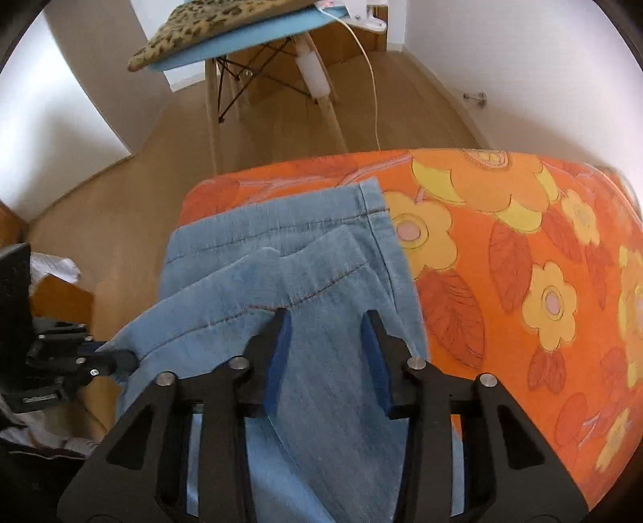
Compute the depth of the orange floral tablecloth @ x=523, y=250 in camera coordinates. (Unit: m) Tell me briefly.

About 0.133 meters from the camera.

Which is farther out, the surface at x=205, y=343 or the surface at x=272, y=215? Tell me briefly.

The surface at x=272, y=215, I'd say.

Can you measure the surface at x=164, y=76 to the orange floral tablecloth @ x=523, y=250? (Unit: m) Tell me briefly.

My estimate is 1.601 meters.

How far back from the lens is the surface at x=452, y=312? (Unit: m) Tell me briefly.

It's about 0.124 meters away.

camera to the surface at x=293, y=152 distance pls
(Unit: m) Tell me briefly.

The camera is 0.660 meters from the surface at x=293, y=152.

